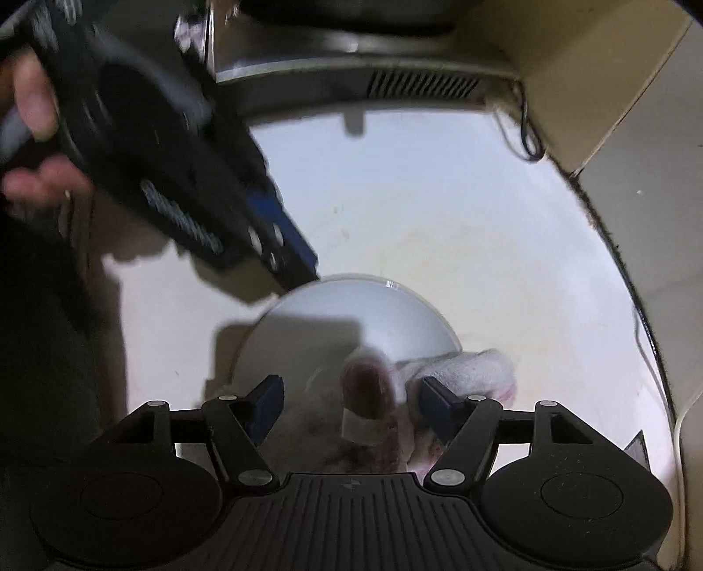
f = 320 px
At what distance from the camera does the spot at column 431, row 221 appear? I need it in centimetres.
27.6 cm
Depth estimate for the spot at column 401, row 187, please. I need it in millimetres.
287 mm
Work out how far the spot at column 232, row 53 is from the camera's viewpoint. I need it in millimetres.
219 mm
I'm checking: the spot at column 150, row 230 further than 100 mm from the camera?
yes
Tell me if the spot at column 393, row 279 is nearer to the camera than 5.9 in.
no
